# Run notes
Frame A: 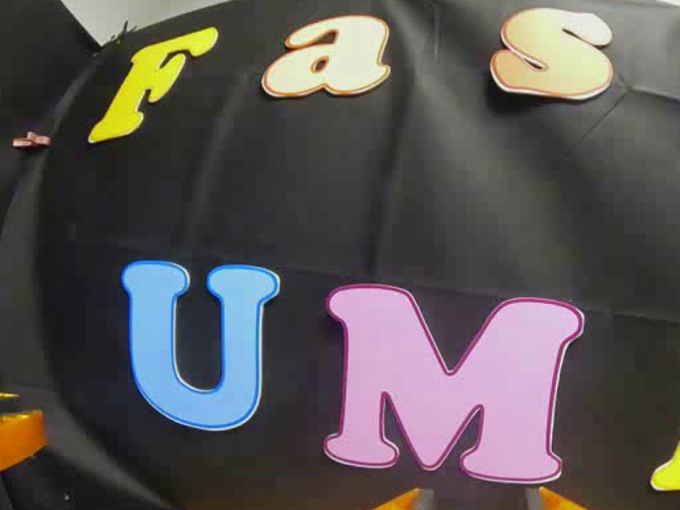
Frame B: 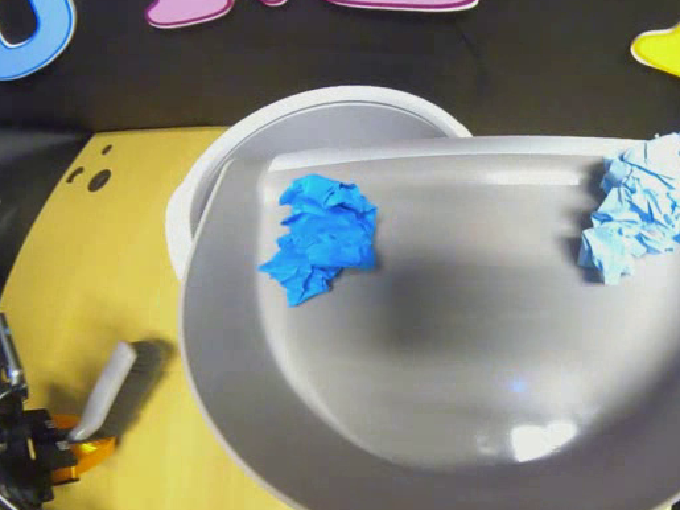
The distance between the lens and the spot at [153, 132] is 19.4 inches.
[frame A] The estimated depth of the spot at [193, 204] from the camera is 28.7 inches.
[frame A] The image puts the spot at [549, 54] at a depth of 22.9 inches.
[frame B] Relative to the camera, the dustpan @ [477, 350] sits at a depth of 5.5 inches.
